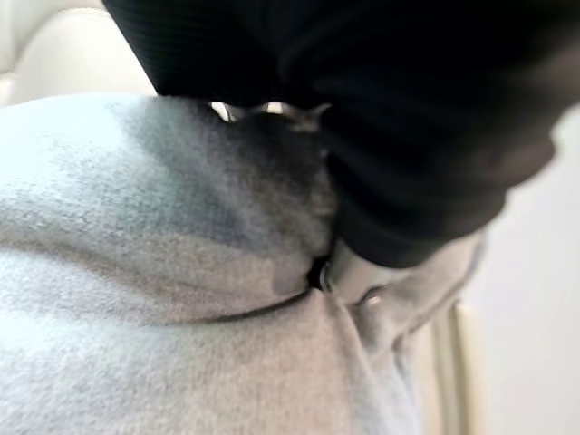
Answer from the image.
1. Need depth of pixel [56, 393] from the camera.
approx. 6.6 centimeters
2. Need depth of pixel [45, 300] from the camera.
approx. 6.7 centimeters
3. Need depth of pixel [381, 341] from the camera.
approx. 10.5 centimeters
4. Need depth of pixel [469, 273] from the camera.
approx. 11.2 centimeters
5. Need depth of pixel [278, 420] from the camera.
approx. 7.8 centimeters
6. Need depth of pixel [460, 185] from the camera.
approx. 5.5 centimeters
